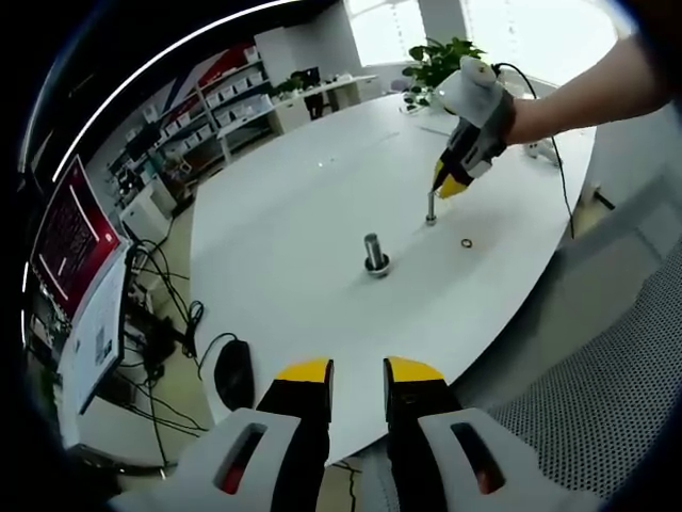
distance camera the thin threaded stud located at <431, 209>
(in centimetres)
35.6

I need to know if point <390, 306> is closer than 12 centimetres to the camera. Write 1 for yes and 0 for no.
0

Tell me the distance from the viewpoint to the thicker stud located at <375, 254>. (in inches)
11.7

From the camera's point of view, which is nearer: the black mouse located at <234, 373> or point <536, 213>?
black mouse located at <234, 373>

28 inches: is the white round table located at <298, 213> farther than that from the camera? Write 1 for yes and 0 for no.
0

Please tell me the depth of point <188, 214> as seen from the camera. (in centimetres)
266.8

